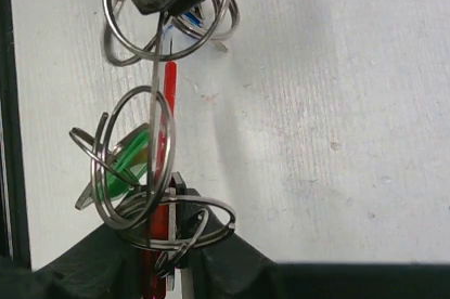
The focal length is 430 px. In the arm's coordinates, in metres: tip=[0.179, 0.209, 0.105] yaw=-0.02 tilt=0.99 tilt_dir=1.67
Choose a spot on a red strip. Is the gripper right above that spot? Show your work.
Red strip: pixel (153, 285)
Going straight down, the gripper lands at: (197, 194)
Offset right in the picture ≈ 0.004 m
Offset up in the picture ≈ -0.022 m
Picture right, in the arm's axes = (cos(yaw), sin(yaw)) = (cos(-0.02), sin(-0.02)) = (1.000, -0.020)
Picture up, in the arm's axes = (-sin(yaw), cos(yaw)) = (0.020, 1.000)
Move = offset right * picture right + offset up * picture up = 0.004 * (1.000, -0.020) + (-0.022) * (0.020, 1.000) = (0.004, -0.022) m
Target = tip + move = (0.179, 0.209) + (0.004, -0.022) = (0.183, 0.187) m
Distance to move = sqrt(0.004^2 + (-0.022)^2) = 0.022 m
Lined up (within 0.02 m)? 0.022 >= 0.02, so no
